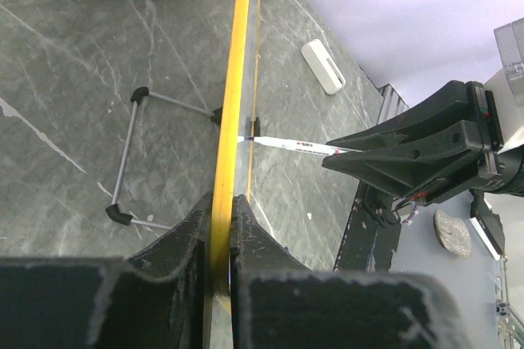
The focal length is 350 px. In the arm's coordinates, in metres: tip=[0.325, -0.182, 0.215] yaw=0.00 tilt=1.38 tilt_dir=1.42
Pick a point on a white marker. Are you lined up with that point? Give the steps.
White marker: pixel (290, 145)
Going straight down, the gripper lands at: (93, 261)
Offset right in the image ≈ 0.120 m
Offset up in the image ≈ 0.097 m
Image right, in the arm's axes = (cos(yaw), sin(yaw)) = (cos(0.00), sin(0.00)) = (1.000, 0.000)
Image up, in the arm's axes = (-sin(yaw), cos(yaw)) = (0.000, 1.000)
Move = offset right × image right + offset up × image up = 0.120 × (1.000, 0.000) + 0.097 × (0.000, 1.000) = (0.120, 0.097) m
New position = tip + move = (0.325, -0.182) + (0.120, 0.097) = (0.445, -0.085) m
Length of the move = √(0.120² + 0.097²) = 0.154 m
Lined up (within 0.02 m)? 0.154 ≥ 0.02, so no
